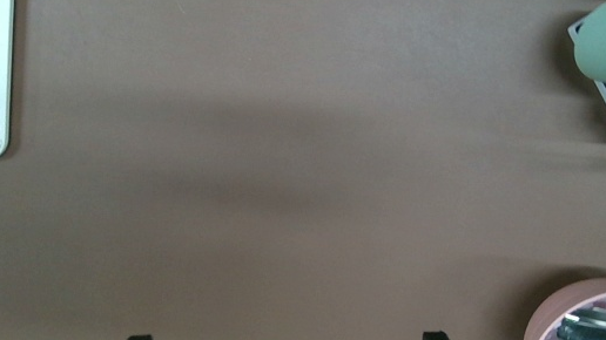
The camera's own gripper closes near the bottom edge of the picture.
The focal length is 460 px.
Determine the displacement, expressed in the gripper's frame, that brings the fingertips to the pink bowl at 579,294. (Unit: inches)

The gripper should go 11.5 inches right, 4.2 inches down and 12.0 inches forward.

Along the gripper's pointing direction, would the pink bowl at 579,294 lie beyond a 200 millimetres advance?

yes

